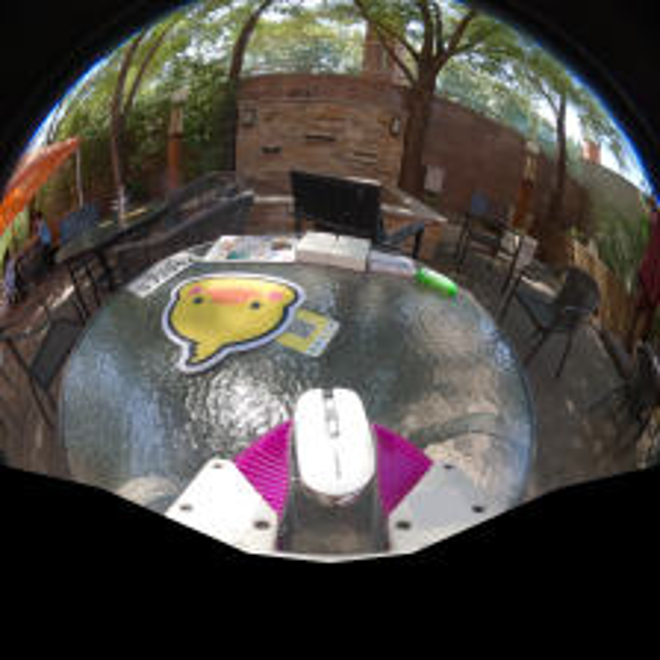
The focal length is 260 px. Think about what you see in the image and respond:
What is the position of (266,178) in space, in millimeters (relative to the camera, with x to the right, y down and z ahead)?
(-1014, -2400, 3511)

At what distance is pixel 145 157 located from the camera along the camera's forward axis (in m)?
2.459

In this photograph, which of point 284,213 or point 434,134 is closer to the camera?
point 284,213

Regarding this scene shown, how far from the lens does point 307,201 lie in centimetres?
108.8

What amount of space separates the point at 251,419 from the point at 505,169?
5759mm

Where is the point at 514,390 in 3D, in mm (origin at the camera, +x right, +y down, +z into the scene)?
(283, 94, 314)

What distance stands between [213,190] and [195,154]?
1.419 meters

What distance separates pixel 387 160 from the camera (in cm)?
341.4

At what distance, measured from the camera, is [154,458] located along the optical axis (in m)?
0.193

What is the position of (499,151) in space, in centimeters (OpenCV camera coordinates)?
(326.8, -343.0, 317.0)

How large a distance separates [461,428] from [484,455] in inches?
1.89

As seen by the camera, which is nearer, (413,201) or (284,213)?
(284,213)

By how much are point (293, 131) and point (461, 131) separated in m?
2.937

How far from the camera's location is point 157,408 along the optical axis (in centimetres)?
23.8

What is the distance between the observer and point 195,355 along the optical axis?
0.307 metres

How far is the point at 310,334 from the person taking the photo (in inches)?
14.38

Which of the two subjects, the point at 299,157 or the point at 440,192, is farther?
the point at 440,192

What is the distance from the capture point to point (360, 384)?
1.004ft

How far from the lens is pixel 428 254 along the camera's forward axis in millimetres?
2650

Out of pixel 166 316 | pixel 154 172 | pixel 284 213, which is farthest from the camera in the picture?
pixel 154 172

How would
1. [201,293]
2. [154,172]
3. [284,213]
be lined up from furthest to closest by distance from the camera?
[154,172]
[284,213]
[201,293]

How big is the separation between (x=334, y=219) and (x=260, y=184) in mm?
3284

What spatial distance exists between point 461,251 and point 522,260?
109.0cm
